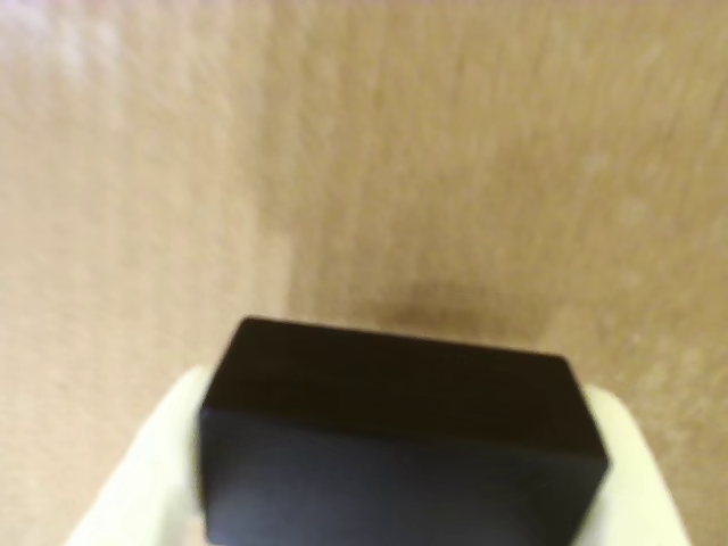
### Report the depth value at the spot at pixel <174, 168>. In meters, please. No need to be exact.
Roughly 0.12 m from the viewpoint.

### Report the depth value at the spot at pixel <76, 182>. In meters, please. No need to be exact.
Roughly 0.13 m from the viewpoint.

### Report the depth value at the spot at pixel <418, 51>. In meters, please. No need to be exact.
Roughly 0.12 m from the viewpoint.

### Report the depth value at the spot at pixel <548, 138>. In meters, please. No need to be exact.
Roughly 0.12 m from the viewpoint.

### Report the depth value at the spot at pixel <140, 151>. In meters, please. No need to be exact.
Roughly 0.12 m from the viewpoint.

